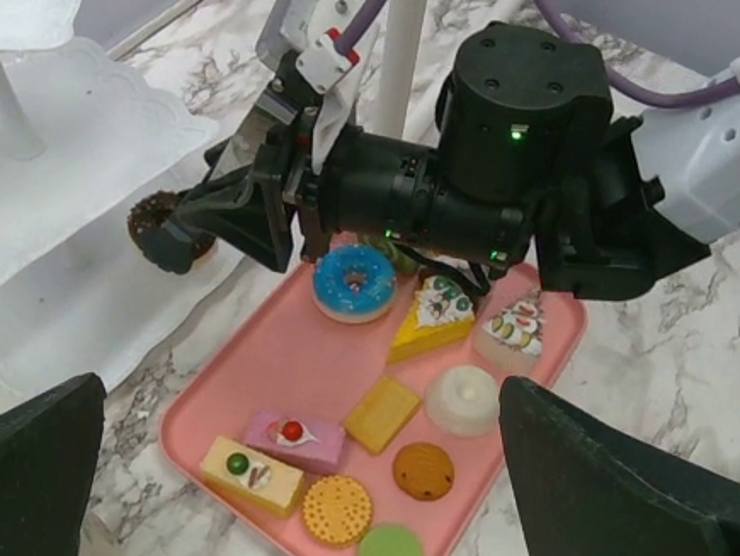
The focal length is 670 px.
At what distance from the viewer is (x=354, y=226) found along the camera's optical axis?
0.372m

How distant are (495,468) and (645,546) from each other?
41.4cm

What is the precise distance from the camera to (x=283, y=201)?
13.41 inches

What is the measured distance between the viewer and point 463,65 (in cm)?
29.6

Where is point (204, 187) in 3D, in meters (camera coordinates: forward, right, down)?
(0.395, -0.099, -0.054)

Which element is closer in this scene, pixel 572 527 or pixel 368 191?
pixel 572 527

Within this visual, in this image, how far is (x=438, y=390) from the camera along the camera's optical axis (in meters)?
0.489

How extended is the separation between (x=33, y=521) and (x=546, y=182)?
275mm

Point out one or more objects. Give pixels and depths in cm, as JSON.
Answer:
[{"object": "small brown pastry", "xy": [150, 211], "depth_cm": 48.2}, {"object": "blue donut", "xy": [352, 281], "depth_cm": 53.2}, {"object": "pink tray", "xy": [186, 432], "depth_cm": 47.6}, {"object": "yellow cake slice", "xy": [429, 318], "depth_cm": 50.6}]

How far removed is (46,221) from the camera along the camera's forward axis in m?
0.408

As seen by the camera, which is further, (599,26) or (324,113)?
(599,26)

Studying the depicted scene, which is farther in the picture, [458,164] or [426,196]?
[426,196]

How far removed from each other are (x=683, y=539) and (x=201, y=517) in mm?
425

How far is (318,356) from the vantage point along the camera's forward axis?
20.43 inches

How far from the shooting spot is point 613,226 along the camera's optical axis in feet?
1.114

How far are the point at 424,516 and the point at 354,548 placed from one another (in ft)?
0.176

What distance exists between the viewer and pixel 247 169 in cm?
36.6

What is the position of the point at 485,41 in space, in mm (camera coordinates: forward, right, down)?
(305, 51, -105)
